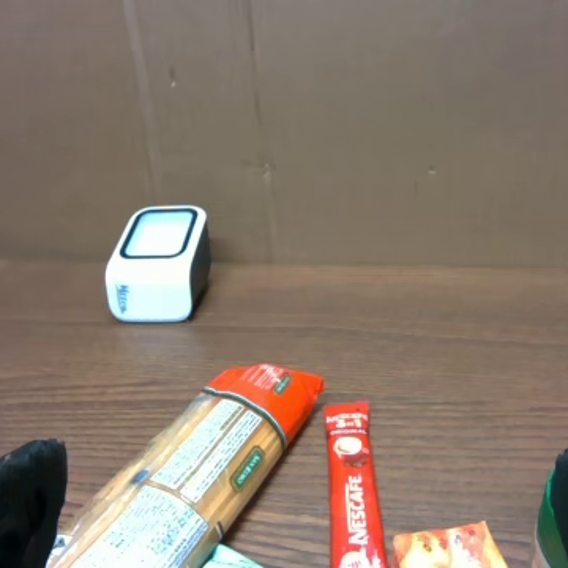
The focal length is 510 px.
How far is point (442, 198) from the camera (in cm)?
58.4
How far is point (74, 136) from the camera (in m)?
0.643
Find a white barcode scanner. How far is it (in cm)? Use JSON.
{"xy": [158, 262], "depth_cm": 51.6}
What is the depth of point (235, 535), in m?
0.294
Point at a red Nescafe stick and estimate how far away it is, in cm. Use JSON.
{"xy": [352, 489], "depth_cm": 30.8}
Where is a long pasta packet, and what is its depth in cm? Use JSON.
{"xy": [198, 470], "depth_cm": 29.1}
